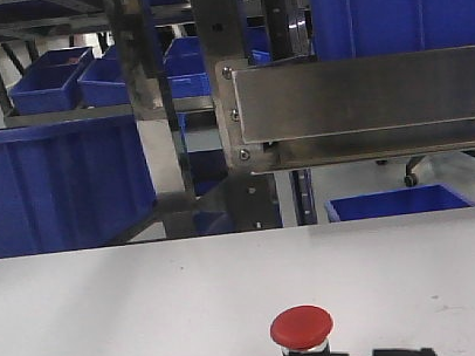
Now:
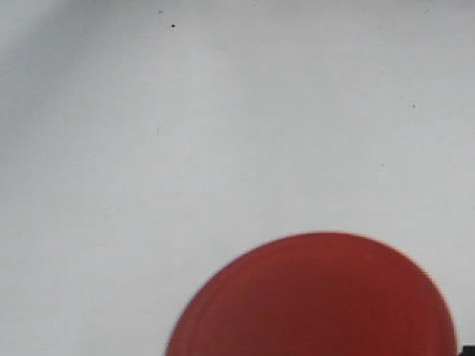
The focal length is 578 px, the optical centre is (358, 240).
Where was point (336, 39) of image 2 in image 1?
[272, 268]
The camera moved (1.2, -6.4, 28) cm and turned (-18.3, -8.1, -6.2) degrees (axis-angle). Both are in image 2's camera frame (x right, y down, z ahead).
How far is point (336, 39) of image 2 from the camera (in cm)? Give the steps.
In image 1: (272, 268)
Lens distortion: small
Without the rotation = (272, 268) rotated by (18.3, 8.1, 6.2) degrees = (361, 75)
Parallax in y = 75 - 39 = 36 px
Pixels from centre = 75 - 240 = -165 px
Depth = (focal length × move down - pixels from centre × move ahead) / parallax = (578 × (-6.4) - (-165) × 28) / 36 = (-3699.2 - (-4620)) / 36 = 920.8 / 36 = 25.6 cm
